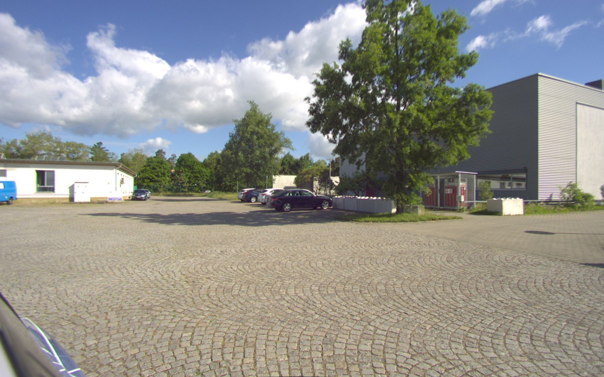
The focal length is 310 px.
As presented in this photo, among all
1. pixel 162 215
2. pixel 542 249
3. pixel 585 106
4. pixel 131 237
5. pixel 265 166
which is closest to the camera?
pixel 542 249

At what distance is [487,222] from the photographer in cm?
1220

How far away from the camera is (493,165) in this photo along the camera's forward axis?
23.2m

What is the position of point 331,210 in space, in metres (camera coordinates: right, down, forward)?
(2.29, 1.46, 20.95)

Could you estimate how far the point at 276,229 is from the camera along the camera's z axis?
1101 centimetres

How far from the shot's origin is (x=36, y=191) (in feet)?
104

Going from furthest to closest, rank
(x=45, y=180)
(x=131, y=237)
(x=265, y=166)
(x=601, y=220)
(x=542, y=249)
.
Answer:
1. (x=265, y=166)
2. (x=45, y=180)
3. (x=601, y=220)
4. (x=131, y=237)
5. (x=542, y=249)

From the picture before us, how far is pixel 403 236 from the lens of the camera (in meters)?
9.21

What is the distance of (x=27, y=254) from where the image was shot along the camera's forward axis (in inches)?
261

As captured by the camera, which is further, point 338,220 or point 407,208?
point 407,208

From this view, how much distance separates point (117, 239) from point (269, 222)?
6308 mm

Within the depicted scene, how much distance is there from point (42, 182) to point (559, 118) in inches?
1859

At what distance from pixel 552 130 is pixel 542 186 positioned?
3841 mm

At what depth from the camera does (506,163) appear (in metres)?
22.3

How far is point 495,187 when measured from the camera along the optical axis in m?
23.0

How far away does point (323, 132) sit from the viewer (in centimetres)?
1486

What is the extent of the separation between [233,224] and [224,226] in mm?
832

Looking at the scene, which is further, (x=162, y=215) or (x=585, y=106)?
(x=585, y=106)

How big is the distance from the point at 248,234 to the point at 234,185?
226 ft

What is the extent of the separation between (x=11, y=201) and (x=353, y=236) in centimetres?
3398

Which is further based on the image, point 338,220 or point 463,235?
point 338,220

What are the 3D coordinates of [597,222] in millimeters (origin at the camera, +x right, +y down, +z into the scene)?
(11325, 1303, 11821)

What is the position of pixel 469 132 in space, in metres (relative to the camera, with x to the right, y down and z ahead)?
(7.91, -2.46, 14.39)
